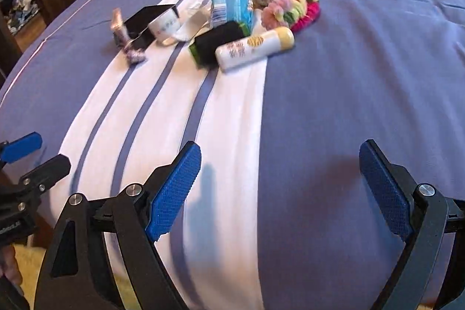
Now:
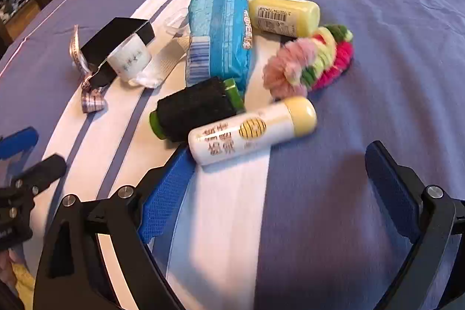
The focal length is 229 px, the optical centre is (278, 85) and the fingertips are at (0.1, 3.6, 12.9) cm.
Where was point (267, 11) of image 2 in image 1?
out of view
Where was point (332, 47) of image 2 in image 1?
[304, 4]
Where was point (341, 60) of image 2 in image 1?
[311, 12]
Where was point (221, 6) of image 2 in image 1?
out of view
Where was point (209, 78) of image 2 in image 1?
[228, 21]
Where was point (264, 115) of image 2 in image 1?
[262, 34]
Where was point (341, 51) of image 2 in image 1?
[311, 7]
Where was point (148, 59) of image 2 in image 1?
[179, 24]
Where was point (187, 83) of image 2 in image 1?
[212, 27]
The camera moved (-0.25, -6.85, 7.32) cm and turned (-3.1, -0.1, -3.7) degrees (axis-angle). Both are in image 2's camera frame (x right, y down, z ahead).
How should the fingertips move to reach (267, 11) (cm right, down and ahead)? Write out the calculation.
Match in image 1: out of view, so can't triangulate
Estimated depth ≈ 17.6 cm
Right of the camera ≈ -0.9 cm
Down from the camera ≈ -5.9 cm
Offset = (right, down, depth) - fingertips = (-0.9, -5.9, 17.6) - (0.1, 3.6, 12.9) = (-1.0, -9.5, 4.7) cm
Would closing now pinch that exact spot? no
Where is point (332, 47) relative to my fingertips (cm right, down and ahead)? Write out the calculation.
Match in image 1: (304, 4)
Lens distortion: too large to triangulate
Estimated depth ≈ 14.3 cm
Right of the camera = (x - centre x) × depth / focal length = (332 - 278) × 14.3 / 229 = 3.4 cm
Down from the camera = (y - centre y) × depth / focal length = (47 - 85) × 14.3 / 229 = -2.4 cm
Offset = (right, down, depth) - fingertips = (3.4, -2.4, 14.3) - (0.1, 3.6, 12.9) = (3.3, -6.0, 1.4) cm
Would closing now pinch that exact spot? no
